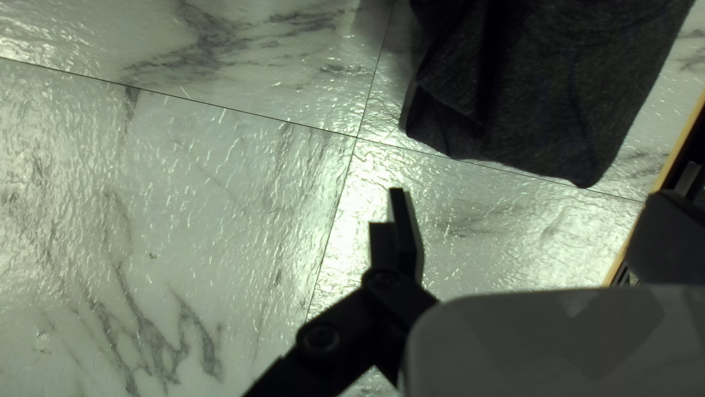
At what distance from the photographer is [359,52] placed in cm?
23.8

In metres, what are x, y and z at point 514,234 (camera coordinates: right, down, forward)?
(0.139, 0.023, 0.342)

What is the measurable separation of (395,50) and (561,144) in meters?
0.118

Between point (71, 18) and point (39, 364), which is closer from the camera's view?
point (71, 18)

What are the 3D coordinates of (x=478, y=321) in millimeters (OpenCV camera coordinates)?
(23, 21, 72)

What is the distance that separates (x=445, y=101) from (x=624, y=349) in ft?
0.566

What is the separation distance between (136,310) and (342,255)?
0.139m

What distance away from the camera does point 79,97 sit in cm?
19.9

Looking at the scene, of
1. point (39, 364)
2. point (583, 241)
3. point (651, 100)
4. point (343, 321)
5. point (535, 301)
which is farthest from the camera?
point (583, 241)

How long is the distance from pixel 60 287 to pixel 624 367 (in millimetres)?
274

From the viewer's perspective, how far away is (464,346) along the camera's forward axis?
0.222 feet

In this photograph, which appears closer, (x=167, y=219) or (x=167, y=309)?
(x=167, y=219)

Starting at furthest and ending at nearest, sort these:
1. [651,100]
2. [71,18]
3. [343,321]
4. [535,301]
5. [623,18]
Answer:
[651,100]
[623,18]
[71,18]
[343,321]
[535,301]

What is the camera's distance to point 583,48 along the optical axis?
0.697 ft

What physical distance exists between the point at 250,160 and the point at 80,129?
0.286 feet

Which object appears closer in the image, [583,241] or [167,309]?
[167,309]

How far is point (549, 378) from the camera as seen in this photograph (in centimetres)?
6.2

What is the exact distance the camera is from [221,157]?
0.234 metres

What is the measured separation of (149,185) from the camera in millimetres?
227

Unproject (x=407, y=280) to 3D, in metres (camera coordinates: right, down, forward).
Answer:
(0.014, 0.018, 0.101)

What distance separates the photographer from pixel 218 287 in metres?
0.266

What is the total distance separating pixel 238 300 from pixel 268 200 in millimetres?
76

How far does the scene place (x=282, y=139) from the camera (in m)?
0.243
